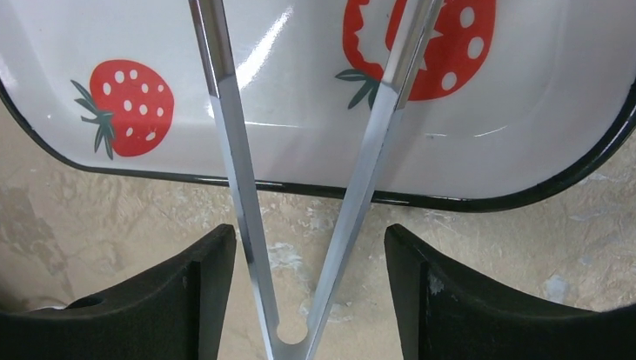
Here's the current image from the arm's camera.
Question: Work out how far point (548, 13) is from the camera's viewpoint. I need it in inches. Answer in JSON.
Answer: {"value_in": 4.1}

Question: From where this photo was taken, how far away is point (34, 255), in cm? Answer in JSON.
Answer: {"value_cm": 30.6}

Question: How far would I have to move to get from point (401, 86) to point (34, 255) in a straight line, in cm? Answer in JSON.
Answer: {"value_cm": 33.6}

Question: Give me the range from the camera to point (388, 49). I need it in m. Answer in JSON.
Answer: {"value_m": 0.124}

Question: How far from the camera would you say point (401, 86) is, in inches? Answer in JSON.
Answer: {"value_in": 4.8}

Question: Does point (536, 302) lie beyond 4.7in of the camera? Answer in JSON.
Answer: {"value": false}

